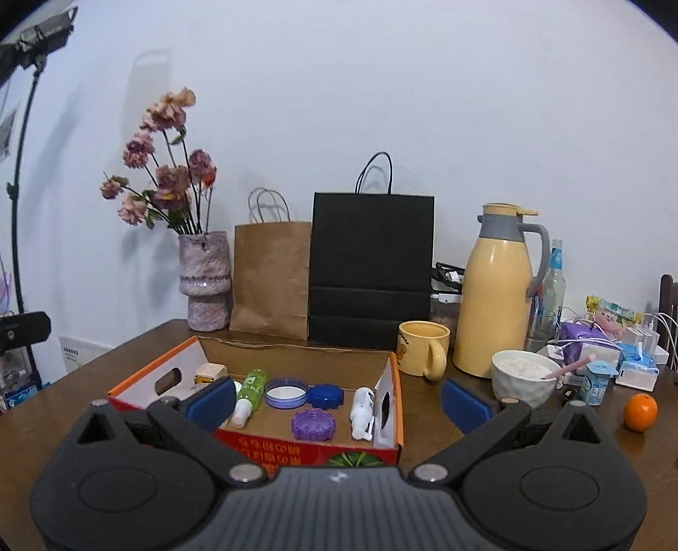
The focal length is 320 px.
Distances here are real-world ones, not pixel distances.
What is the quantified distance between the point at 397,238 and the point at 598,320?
1.870 feet

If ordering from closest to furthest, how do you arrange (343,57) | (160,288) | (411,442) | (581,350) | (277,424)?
1. (411,442)
2. (277,424)
3. (581,350)
4. (343,57)
5. (160,288)

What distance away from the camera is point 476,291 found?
52.0 centimetres

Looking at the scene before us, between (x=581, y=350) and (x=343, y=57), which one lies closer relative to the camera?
(x=581, y=350)

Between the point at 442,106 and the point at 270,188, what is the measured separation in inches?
18.85

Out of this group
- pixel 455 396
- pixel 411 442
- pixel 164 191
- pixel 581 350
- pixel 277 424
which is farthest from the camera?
pixel 164 191

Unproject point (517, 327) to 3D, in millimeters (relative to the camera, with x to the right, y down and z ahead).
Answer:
(315, 38, 497)

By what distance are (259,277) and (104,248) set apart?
0.65 m

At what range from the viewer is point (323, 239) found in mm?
648

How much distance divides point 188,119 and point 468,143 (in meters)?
0.76

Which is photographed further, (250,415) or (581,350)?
(581,350)

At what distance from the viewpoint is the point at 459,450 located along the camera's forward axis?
0.208ft

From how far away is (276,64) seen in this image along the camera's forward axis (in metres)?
0.65

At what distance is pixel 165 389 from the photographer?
388mm

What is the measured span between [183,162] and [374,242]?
1.934ft

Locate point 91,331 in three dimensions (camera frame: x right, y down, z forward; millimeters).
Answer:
(-964, 100, 941)

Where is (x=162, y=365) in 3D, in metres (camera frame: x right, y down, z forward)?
(-0.254, 0.085, 0.396)

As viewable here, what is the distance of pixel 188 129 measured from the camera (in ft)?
2.37

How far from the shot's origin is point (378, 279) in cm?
64.3

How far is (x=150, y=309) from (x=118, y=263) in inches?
8.04

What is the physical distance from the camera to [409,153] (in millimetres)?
675

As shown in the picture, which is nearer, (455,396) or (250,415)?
(455,396)

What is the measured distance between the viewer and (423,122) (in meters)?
0.65
